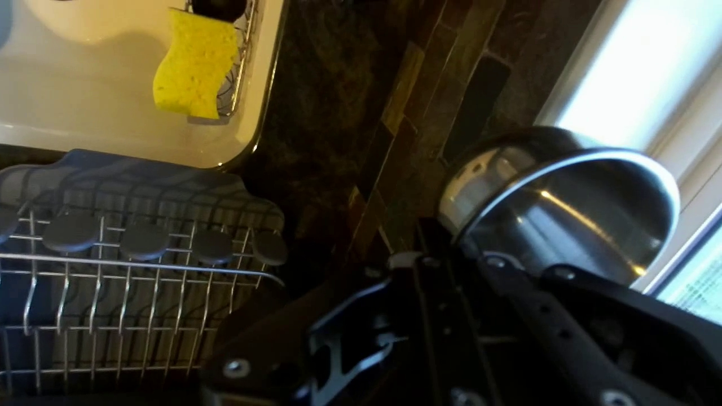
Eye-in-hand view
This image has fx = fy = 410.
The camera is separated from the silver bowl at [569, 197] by 183 mm.
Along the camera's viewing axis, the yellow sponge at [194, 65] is 482 mm out.
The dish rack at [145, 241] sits 391 mm from the camera.
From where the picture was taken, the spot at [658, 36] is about 229 mm away.
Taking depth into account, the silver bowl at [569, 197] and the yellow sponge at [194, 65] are 444 mm apart.
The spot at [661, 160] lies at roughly 283 mm from the camera.
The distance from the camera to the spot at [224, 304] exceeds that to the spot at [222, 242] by 133 mm.
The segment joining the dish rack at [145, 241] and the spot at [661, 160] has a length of 429 mm.
